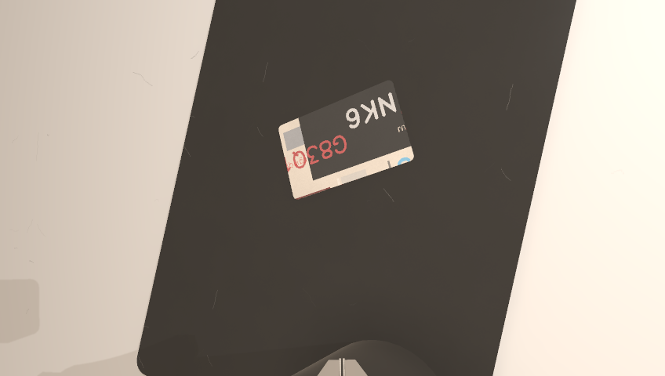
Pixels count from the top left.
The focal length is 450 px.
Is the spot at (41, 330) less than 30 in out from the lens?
Yes.
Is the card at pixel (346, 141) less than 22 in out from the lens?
Yes.
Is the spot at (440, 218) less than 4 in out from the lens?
No.
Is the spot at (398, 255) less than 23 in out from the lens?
Yes.
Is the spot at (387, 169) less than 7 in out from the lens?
No.
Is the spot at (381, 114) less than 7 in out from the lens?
No.
